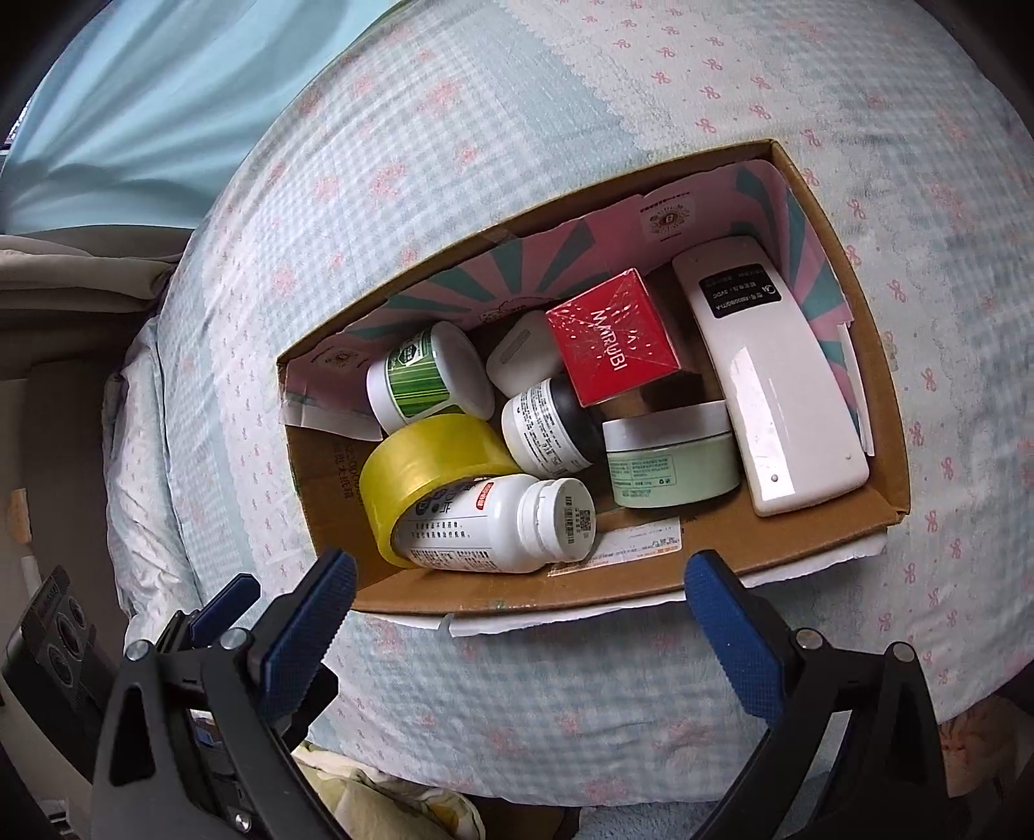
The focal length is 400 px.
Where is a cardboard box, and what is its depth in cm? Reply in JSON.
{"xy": [751, 188], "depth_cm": 13.5}
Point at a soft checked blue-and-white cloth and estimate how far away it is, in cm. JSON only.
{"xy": [464, 115], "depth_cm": 26.2}
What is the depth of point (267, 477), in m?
0.408
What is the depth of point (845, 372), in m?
0.126
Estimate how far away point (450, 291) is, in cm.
20.4
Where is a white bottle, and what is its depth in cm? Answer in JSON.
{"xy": [508, 523], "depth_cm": 17.7}
